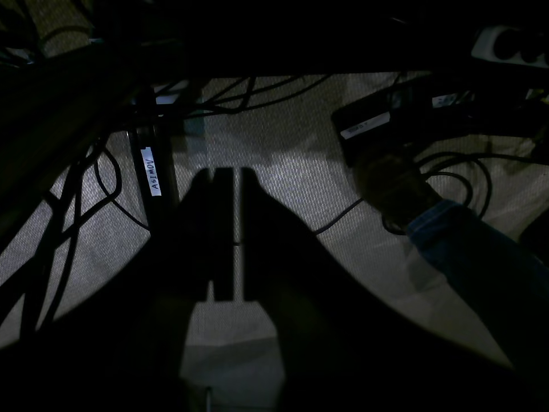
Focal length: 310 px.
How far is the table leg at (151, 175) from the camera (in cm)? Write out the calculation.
True span: about 6.7 cm
Opposite edges: (137, 179), (174, 171)
Apparent span = sqrt((174 - 137)^2 + (179 - 171)^2) = 38 px
Distance = focal length * true span / apparent span = 310 * 6.7 / 38 = 54.7 cm
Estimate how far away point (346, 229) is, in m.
0.683
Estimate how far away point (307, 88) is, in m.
0.536
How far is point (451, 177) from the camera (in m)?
0.611
